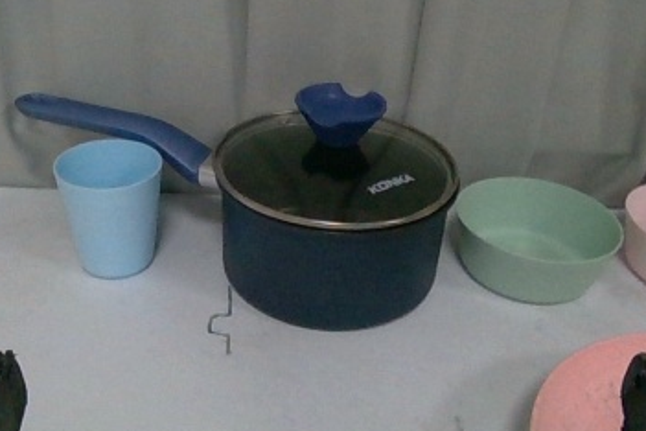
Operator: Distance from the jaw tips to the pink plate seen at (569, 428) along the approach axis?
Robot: 8.4 inches.
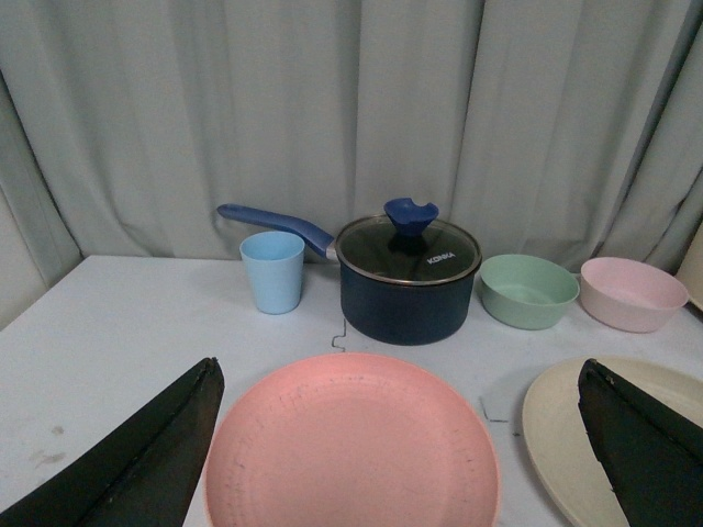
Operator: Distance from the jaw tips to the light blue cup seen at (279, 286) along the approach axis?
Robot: 14.4 inches.
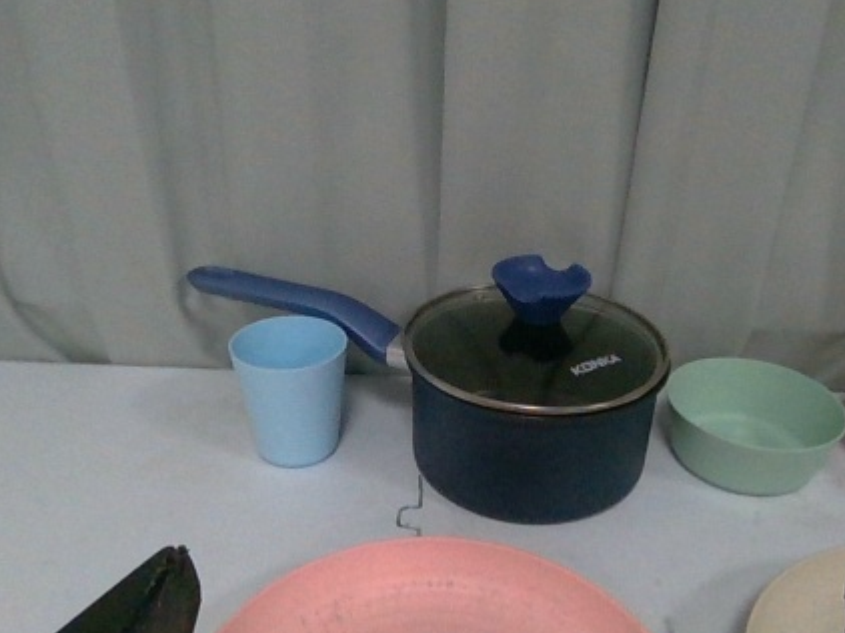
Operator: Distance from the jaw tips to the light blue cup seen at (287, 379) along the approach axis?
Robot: 14.1 inches.
